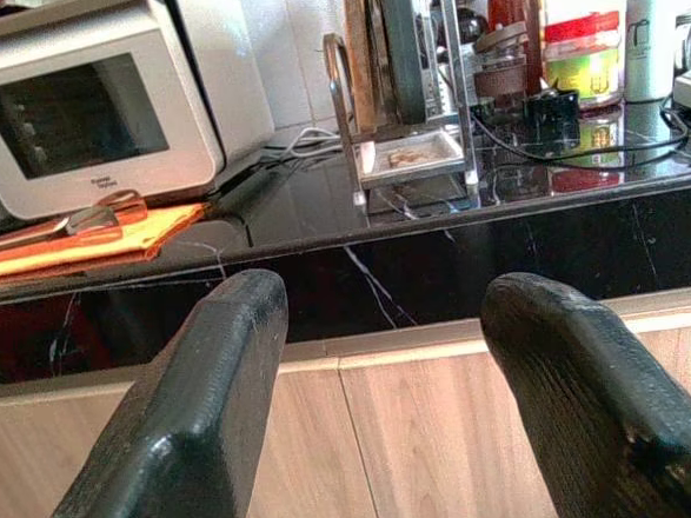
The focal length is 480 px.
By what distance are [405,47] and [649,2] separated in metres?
0.457

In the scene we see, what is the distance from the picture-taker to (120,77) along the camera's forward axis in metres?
0.569

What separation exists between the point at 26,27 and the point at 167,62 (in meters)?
0.160

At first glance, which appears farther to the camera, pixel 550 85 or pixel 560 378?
pixel 550 85

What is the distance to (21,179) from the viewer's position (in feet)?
2.133

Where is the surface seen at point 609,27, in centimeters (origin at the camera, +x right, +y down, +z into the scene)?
(33.5, -29.4, 58.8)

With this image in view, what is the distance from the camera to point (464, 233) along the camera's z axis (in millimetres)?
381

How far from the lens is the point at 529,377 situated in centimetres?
8.4

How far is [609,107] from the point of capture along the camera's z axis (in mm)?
612

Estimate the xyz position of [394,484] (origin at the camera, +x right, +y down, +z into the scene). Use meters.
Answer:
(0.055, 0.252, 0.530)

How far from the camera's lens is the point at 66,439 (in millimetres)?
527

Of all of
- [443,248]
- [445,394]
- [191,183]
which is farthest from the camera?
[191,183]

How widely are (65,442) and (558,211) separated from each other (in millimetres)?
556

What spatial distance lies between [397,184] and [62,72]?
42.5 cm

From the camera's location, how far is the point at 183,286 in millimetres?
434

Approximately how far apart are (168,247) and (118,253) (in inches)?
2.23

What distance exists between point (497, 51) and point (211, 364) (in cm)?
72.9

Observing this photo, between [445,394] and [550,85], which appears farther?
[550,85]

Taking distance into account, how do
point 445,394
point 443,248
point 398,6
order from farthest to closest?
point 445,394 → point 443,248 → point 398,6

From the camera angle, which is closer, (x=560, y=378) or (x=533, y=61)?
(x=560, y=378)

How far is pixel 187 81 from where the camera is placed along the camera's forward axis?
0.577 meters

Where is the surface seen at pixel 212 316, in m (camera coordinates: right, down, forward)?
(-0.020, 0.009, 0.074)

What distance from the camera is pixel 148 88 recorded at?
573 mm
